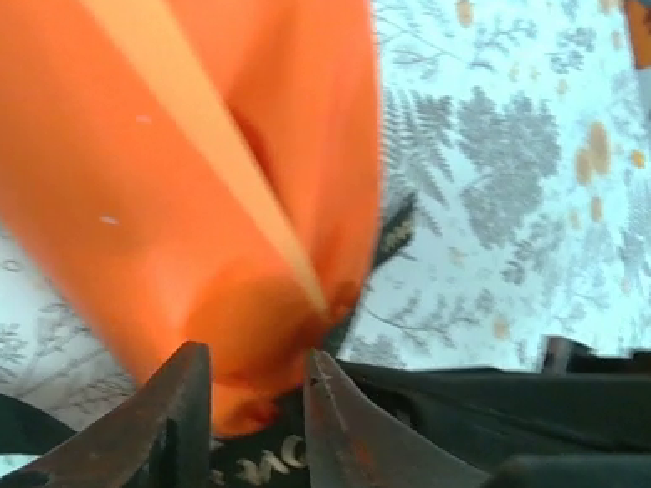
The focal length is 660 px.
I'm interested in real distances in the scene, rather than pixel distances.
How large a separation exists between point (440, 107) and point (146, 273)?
0.268 metres

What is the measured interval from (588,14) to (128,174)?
529 millimetres

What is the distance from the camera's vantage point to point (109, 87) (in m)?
0.166

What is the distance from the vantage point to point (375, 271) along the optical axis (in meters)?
0.350

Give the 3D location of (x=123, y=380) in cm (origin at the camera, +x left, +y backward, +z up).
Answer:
(7.5, -23.5, -5.1)

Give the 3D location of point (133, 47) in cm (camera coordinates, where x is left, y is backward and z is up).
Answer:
(5.0, -16.7, 5.1)

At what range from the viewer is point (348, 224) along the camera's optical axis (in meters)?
0.250

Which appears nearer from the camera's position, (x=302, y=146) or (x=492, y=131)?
(x=302, y=146)

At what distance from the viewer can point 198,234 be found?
19.5cm

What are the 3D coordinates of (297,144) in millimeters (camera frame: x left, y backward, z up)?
(10, -230, 34)

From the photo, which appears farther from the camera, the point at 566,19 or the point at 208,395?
the point at 566,19

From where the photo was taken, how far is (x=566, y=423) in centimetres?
18.8

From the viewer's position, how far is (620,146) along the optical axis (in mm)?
620

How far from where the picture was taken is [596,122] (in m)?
0.586

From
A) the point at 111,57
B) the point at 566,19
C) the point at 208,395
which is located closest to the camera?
the point at 208,395

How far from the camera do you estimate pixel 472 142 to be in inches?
17.11

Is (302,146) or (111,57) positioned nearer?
(111,57)

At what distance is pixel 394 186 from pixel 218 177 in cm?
18.7

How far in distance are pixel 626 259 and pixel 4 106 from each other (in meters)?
0.571

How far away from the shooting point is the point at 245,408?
0.690ft

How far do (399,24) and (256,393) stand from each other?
254 millimetres

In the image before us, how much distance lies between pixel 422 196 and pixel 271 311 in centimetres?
19.2

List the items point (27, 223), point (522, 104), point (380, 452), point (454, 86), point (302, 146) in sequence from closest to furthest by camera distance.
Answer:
point (380, 452), point (27, 223), point (302, 146), point (454, 86), point (522, 104)
